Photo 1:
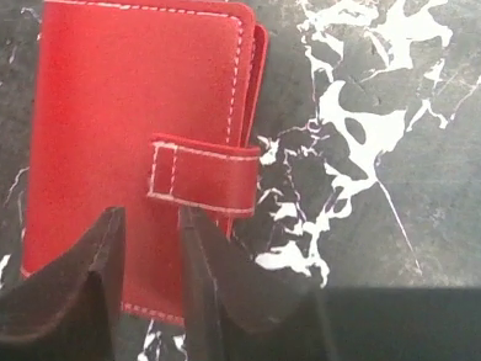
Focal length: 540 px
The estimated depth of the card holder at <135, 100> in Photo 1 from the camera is 6.4 inches.
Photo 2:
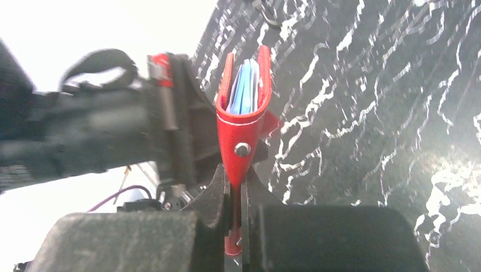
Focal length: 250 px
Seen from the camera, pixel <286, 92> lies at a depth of 16.7 inches.
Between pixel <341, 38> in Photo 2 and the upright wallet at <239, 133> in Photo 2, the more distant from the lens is pixel <341, 38> in Photo 2.
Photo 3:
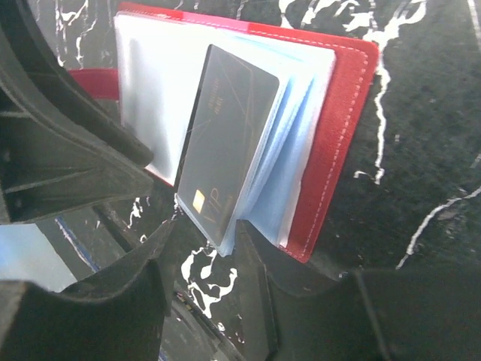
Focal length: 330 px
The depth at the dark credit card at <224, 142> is 6.1 inches.
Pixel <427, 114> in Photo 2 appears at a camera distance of 11.4 inches.
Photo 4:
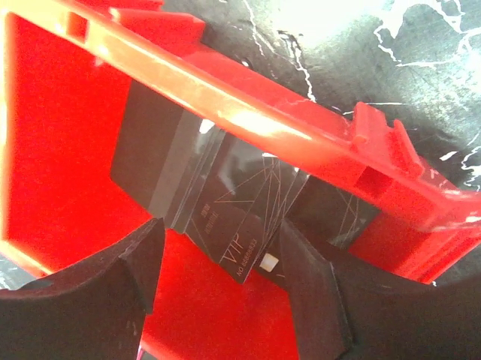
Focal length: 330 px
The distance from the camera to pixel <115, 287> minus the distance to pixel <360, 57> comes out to -2.2 inches.
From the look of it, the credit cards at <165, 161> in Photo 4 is 7.0 inches from the camera.
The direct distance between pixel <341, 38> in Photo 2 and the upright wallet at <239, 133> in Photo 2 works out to 14.4 inches.
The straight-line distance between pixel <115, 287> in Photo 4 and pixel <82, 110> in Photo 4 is 4.1 inches.
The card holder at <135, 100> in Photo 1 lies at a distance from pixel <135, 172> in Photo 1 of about 0.9 inches.
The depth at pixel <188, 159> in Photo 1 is 6.5 inches.
